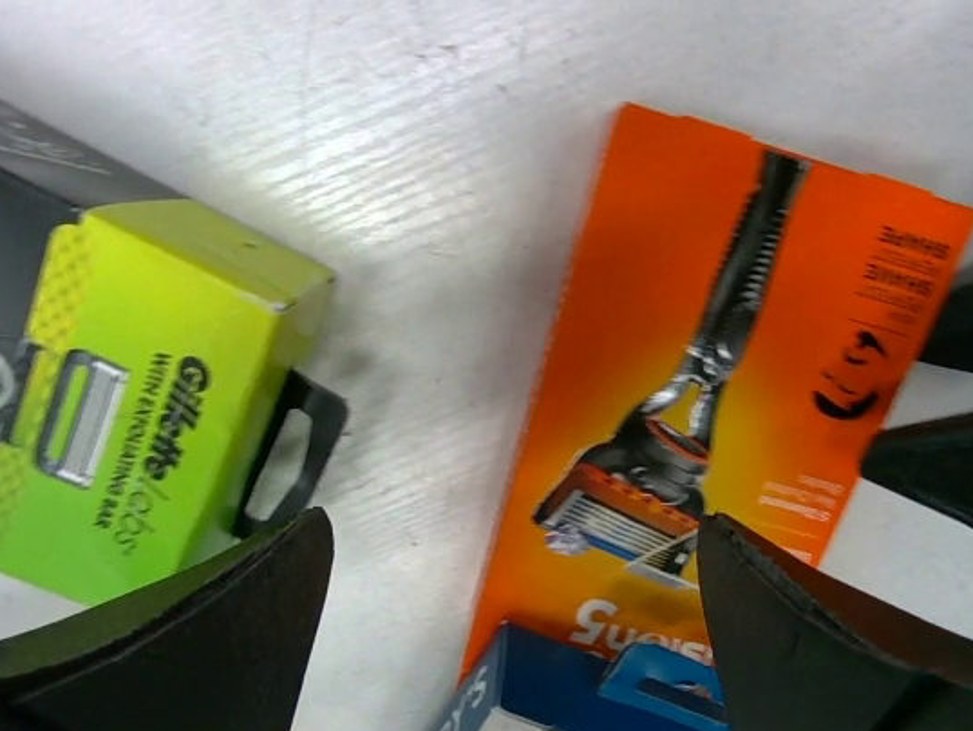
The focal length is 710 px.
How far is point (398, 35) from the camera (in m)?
0.187
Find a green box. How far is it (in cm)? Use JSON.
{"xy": [140, 326], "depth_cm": 15.9}
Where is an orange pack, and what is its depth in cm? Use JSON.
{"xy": [755, 294], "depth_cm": 19.1}
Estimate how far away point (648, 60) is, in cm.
19.2
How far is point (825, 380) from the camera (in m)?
0.200
